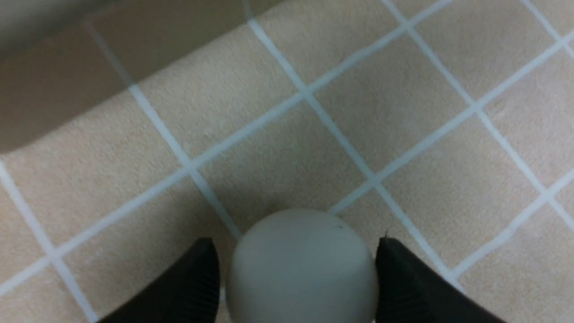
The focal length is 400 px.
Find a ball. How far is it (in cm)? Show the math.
Position in the image: (302, 279)
Endpoints: (230, 266), (375, 266)
Apparent span = 375 - 230 = 145 px
True span ≈ 3.7 cm
Depth = focal length × true span / apparent span = 400 × 3.7 / 145 = 10.2 cm
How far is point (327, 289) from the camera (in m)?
0.095
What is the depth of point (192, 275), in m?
0.092
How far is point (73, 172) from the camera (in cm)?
13.0
